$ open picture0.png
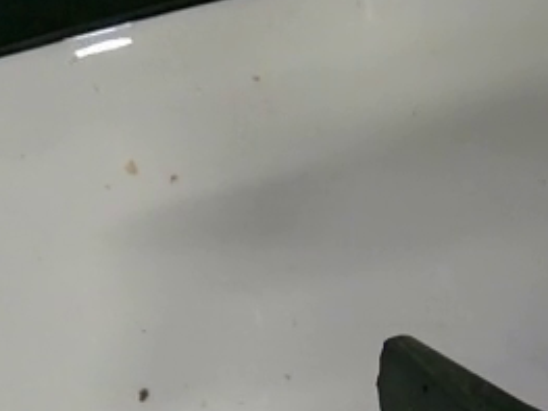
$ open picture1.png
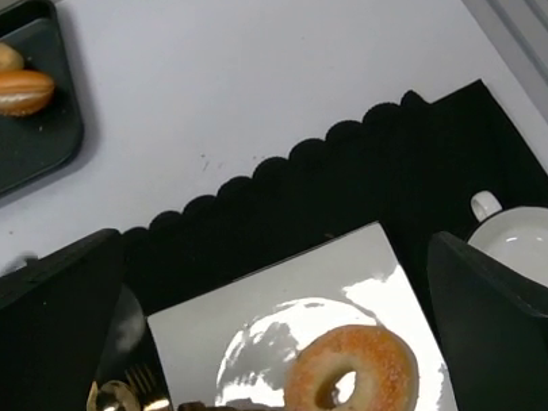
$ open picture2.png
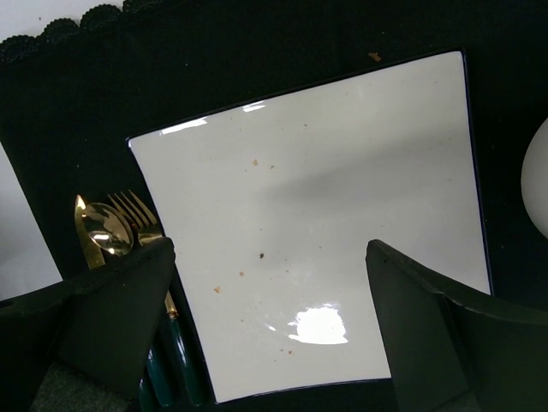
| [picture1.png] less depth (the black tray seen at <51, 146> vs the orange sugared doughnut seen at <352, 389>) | The orange sugared doughnut. |
